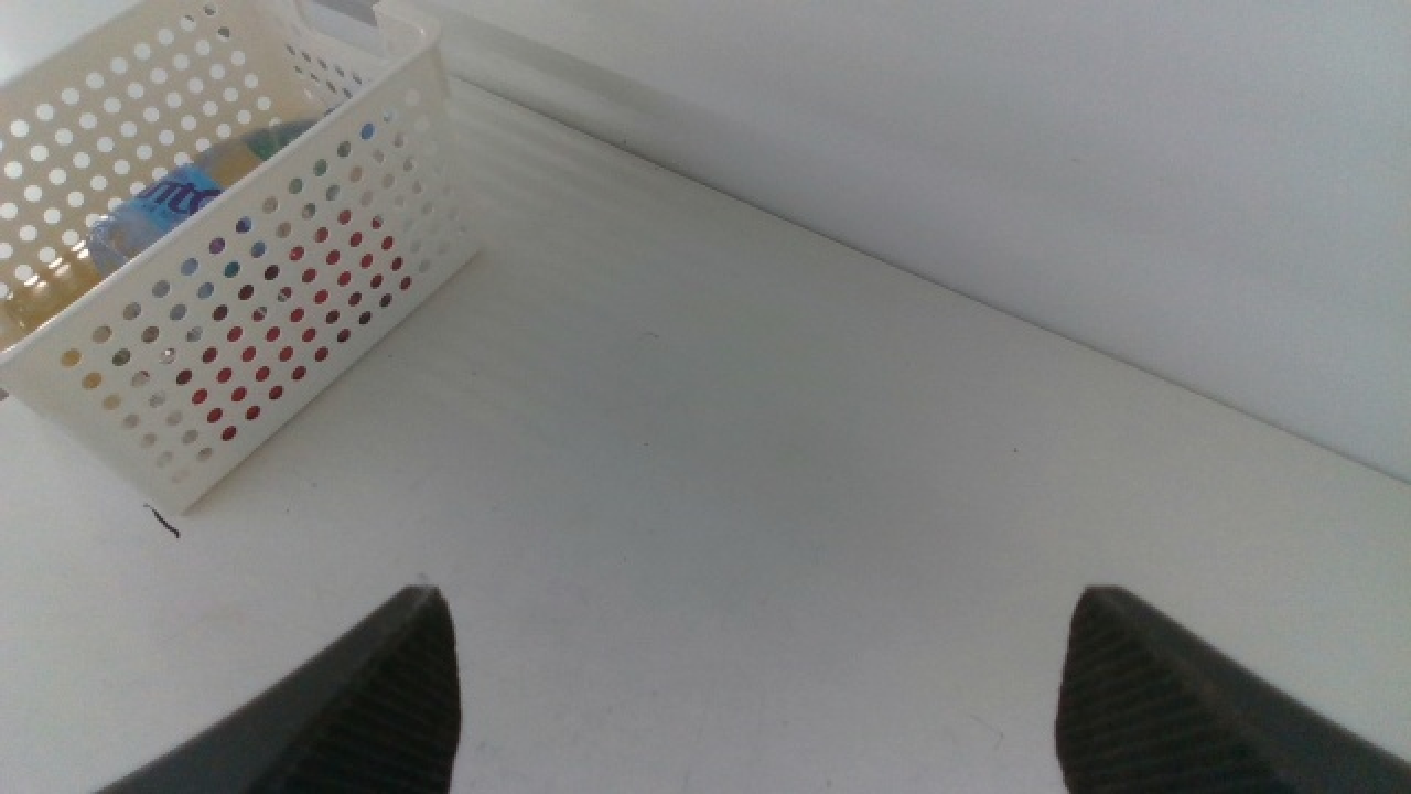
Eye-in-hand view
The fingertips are thirty centimetres off the table.
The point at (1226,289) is seven centimetres above the table.
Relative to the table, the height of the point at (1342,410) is two centimetres.
